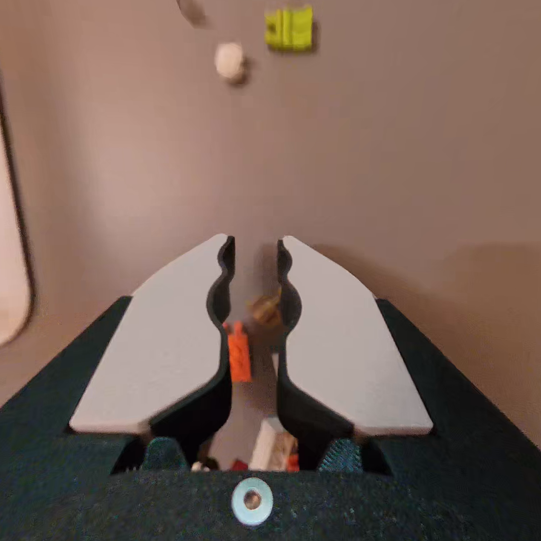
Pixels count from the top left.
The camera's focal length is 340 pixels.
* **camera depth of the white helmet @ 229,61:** 15 centimeters
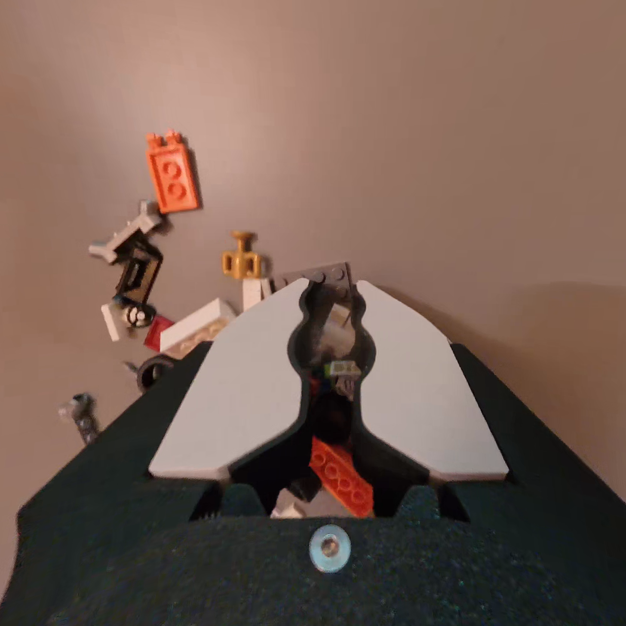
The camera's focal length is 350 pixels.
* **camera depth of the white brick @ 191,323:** 15 centimeters
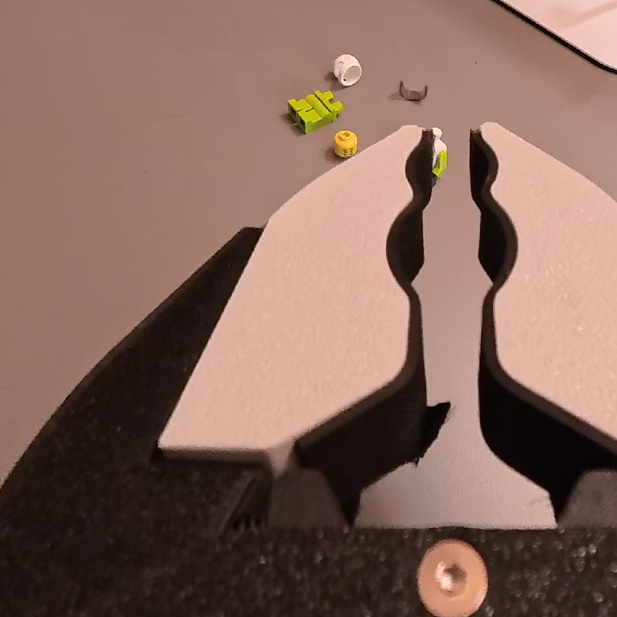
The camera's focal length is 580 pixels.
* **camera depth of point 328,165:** 25 centimeters
